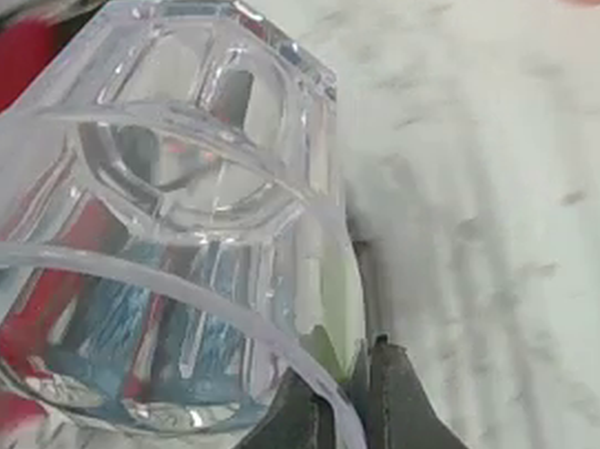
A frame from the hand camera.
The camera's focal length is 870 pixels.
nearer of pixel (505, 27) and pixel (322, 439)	pixel (322, 439)
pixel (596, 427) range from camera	39.6 cm
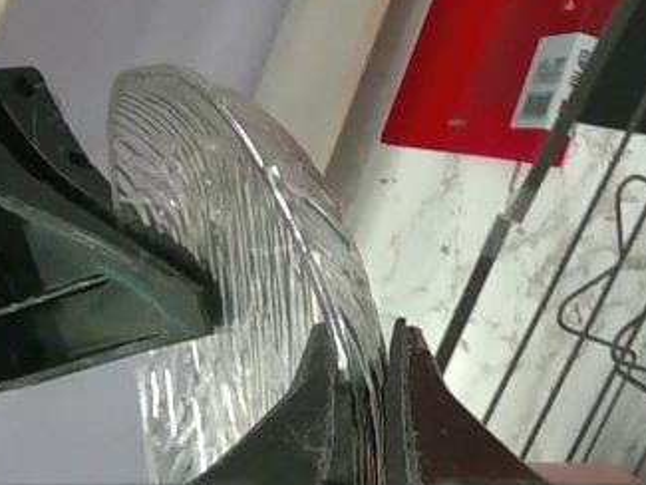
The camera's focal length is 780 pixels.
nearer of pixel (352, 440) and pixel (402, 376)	pixel (352, 440)
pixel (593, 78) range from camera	35.9 cm
